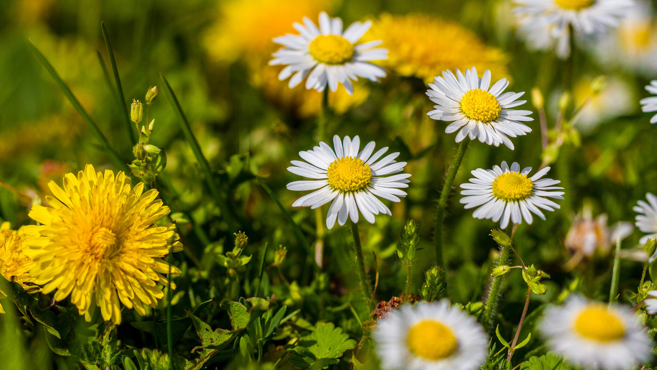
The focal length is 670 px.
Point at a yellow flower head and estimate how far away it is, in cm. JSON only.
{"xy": [102, 243], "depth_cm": 11.9}
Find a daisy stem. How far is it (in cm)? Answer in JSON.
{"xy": [445, 202], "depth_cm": 13.8}
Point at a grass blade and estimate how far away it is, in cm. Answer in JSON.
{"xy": [199, 155], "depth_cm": 14.6}
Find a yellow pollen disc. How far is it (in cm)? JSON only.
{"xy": [432, 340], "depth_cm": 10.6}
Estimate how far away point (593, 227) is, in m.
0.17
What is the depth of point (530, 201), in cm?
12.1
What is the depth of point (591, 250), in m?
0.17
